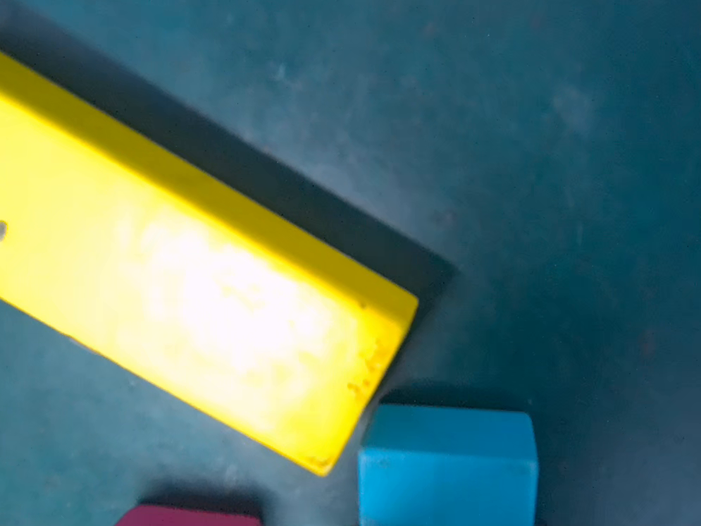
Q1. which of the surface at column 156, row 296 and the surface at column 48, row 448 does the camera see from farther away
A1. the surface at column 48, row 448

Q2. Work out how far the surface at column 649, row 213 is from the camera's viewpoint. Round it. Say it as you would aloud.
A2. seven centimetres

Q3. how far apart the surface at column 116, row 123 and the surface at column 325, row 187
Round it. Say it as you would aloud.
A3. three centimetres

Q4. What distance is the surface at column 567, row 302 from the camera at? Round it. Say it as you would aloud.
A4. eight centimetres

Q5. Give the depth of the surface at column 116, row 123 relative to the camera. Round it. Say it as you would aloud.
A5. nine centimetres

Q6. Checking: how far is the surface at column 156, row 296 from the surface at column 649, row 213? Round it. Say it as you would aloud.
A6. eight centimetres

